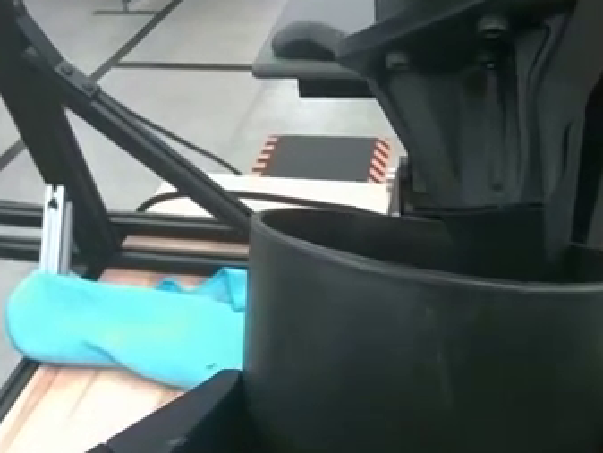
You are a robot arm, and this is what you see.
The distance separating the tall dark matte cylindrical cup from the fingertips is 1.4 inches.
